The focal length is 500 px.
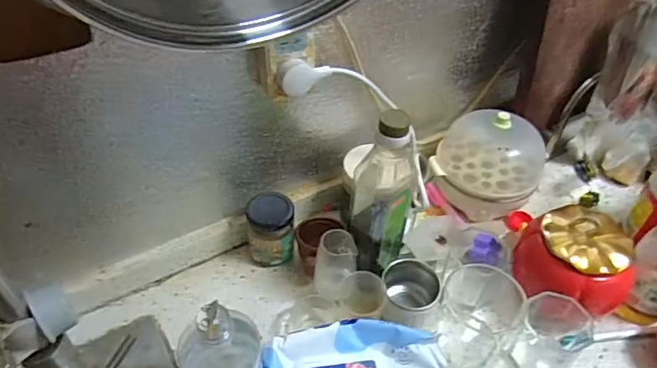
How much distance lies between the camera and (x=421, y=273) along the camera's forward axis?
1.932ft

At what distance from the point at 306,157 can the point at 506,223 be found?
0.302 m

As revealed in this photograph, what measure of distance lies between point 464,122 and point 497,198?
13.0 centimetres

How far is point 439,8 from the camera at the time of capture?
629mm

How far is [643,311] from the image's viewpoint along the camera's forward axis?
23.19 inches

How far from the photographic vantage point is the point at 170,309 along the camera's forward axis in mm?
600

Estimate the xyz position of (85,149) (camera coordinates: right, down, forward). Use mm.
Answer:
(-237, -34, 490)

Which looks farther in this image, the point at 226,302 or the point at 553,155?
the point at 553,155

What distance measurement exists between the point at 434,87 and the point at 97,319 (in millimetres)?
536

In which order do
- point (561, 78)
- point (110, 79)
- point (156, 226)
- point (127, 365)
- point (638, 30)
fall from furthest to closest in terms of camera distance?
1. point (561, 78)
2. point (638, 30)
3. point (156, 226)
4. point (127, 365)
5. point (110, 79)

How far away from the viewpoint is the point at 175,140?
1.768 ft

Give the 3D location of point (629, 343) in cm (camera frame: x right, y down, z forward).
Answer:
(34.9, 18.5, 58.3)

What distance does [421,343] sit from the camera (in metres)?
0.519

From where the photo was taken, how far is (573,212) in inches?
22.98

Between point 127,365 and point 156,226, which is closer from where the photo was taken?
point 127,365

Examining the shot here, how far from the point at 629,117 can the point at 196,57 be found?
644 mm

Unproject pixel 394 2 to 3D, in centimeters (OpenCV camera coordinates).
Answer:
(7.6, -21.1, 58.2)

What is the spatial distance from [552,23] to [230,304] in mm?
542

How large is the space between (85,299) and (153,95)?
10.35 inches

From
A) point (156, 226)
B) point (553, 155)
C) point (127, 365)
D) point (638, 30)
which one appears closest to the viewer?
point (127, 365)

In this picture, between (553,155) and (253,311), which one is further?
(553,155)

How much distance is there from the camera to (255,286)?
2.061 ft

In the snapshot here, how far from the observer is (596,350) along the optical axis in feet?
1.917
